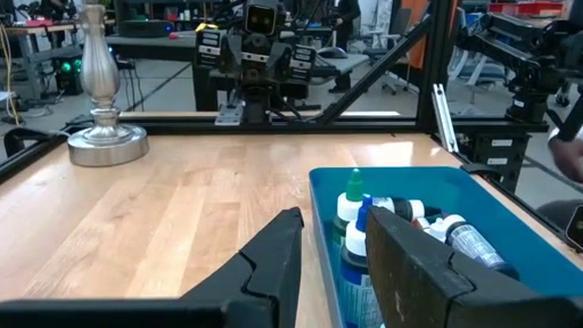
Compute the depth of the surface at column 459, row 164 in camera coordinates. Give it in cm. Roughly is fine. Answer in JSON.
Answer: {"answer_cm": 63}
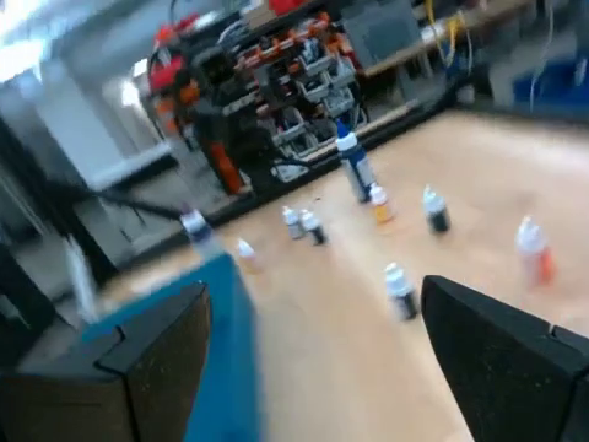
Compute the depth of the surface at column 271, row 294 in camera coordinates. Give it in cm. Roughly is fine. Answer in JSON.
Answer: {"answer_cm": 46}
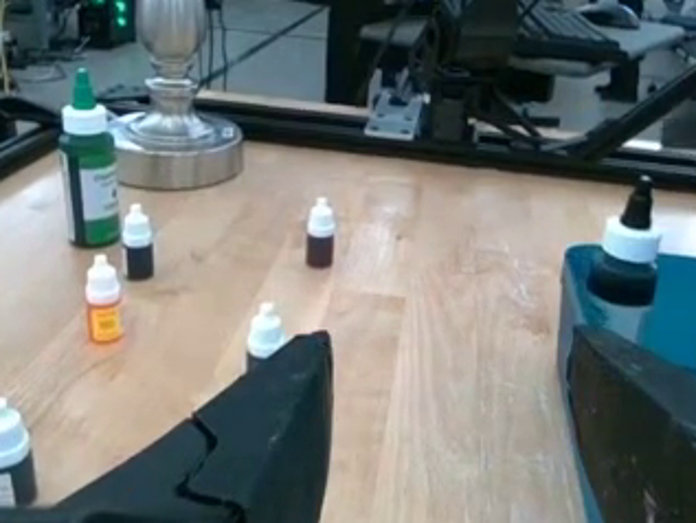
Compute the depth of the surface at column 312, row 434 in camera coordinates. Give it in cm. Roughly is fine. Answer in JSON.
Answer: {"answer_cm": 9}
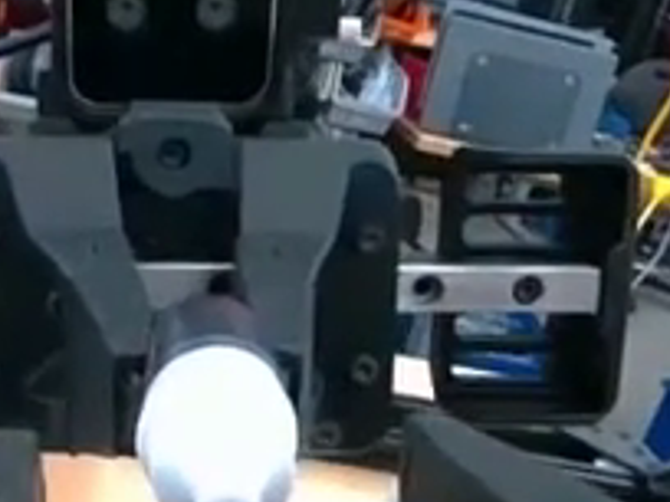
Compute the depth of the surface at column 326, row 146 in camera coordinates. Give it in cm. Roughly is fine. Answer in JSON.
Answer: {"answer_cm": 19}
